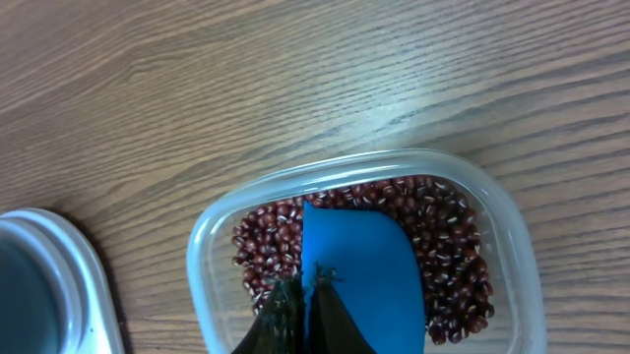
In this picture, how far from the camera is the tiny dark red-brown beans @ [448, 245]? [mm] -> Around 161 mm.
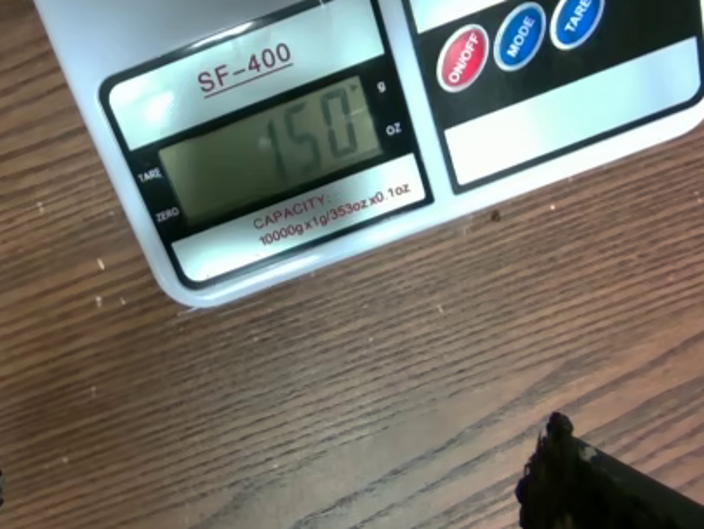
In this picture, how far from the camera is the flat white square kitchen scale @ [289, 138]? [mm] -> Around 137 mm.
